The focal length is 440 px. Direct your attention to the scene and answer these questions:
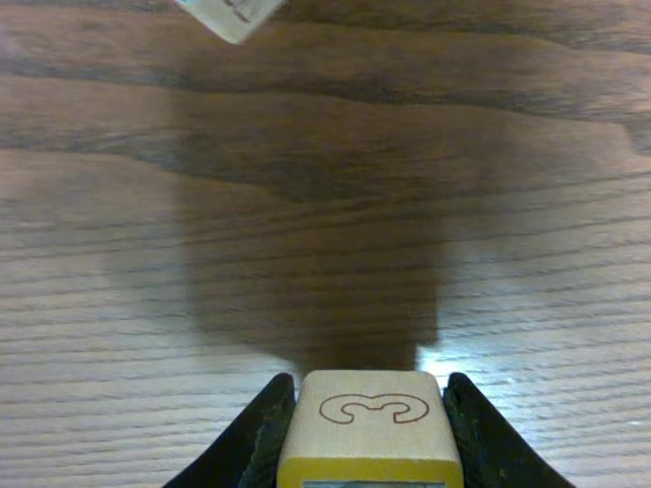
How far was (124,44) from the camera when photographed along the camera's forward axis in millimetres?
93

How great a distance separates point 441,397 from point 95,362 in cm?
8.2

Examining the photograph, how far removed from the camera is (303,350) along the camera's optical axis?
108mm

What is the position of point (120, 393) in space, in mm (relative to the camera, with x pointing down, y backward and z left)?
(37, -113, 50)

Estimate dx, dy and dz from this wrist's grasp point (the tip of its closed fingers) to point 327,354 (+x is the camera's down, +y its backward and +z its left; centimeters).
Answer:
(-0.7, -1.3, 0.6)

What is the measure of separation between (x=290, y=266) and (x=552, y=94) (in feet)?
0.228

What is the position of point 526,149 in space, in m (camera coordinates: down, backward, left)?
(-0.021, -0.094, -0.045)

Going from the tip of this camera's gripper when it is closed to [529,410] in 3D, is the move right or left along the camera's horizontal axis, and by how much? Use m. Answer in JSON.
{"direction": "right", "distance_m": 0.046}

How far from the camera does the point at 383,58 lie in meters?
0.091

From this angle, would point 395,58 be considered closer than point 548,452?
Yes

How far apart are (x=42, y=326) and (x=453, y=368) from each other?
0.326 ft

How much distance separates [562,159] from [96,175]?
103mm

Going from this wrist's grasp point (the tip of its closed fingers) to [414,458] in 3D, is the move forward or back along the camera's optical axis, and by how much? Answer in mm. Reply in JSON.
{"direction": "back", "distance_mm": 28}

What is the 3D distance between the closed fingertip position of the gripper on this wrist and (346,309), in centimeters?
2.1

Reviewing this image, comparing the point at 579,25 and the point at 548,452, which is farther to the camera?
the point at 548,452

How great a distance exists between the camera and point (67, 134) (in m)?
0.098

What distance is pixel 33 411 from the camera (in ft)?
0.377

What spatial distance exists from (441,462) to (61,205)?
0.308 ft

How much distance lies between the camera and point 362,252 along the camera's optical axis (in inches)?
4.01

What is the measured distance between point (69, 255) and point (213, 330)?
0.119 ft

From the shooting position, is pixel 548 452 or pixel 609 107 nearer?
pixel 609 107

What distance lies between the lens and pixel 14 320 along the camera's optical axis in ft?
0.358

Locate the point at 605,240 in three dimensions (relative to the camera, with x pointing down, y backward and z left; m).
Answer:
(-0.001, -0.098, -0.066)

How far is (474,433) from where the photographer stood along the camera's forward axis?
66 mm

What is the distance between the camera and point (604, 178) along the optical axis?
95 mm
